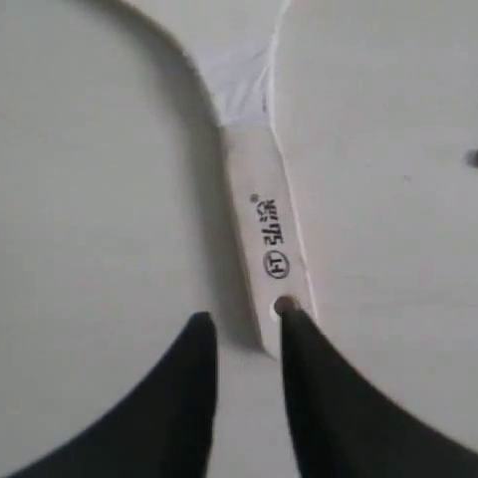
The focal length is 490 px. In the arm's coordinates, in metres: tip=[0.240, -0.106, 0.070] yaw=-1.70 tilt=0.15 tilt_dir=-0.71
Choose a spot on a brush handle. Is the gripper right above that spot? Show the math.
Brush handle: at (265, 220)
Where the gripper would land: (229, 245)
Gap right in the image ≈ 0.013 m
Gap up in the image ≈ 0.013 m
Image right, in the arm's axes = (cos(yaw), sin(yaw)) = (cos(-1.70), sin(-1.70)) = (-0.129, -0.992)
Image up, in the arm's axes = (-sin(yaw), cos(yaw)) = (0.992, -0.129)
Move = gap right × image right + gap up × image up = 0.013 × (-0.129, -0.992) + 0.013 × (0.992, -0.129) = (0.011, -0.015) m
Goal = tip + move = (0.240, -0.106) + (0.011, -0.015) = (0.251, -0.121) m
Distance to move = √(0.011² + (-0.015)²) = 0.019 m
Lined up (within 0.02 m)? 0.019 < 0.02, so yes
